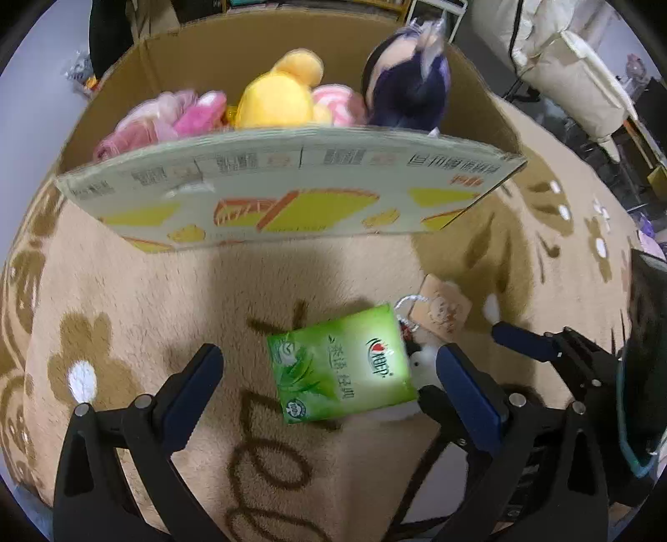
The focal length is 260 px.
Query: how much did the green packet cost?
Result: Can't tell from the photo.
Query: Which one is closer to the lens, the purple doll @ (410, 90) or the green tissue pack @ (339, 363), in this image? Answer in JSON.
Result: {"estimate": "purple doll"}
Query: what is distance of the yellow plush @ (279, 98) to the camera
I need it in millimeters. Answer in JSON.
Result: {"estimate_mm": 112}
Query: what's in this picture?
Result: Gripper fingers around a green packet on a beige flower-patterned cloth, with a brown tag beside it and a box of soft toys behind.
Query: Need depth of the spot at (244, 94) from the camera. I need it in millimeters. Answer in JSON.
Result: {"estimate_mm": 126}
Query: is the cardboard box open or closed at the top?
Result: It's open at the top.
